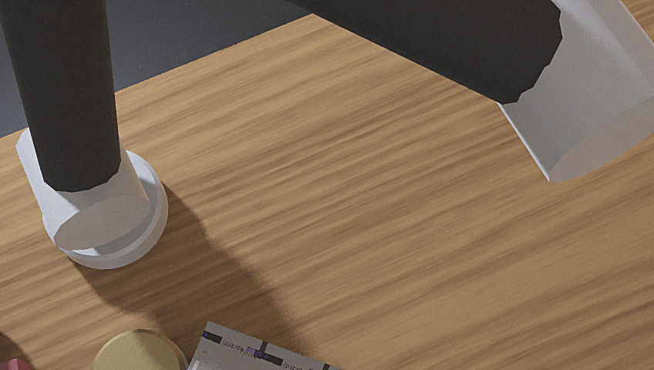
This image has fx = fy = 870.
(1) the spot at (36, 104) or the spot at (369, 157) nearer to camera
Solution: The spot at (36, 104).
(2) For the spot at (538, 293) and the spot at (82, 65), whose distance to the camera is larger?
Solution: The spot at (538, 293).
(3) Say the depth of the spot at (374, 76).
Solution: 89.7 cm.
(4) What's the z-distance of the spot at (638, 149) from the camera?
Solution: 85.8 cm.
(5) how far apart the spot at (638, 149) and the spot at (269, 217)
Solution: 36.8 cm.
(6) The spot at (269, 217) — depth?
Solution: 84.5 cm.
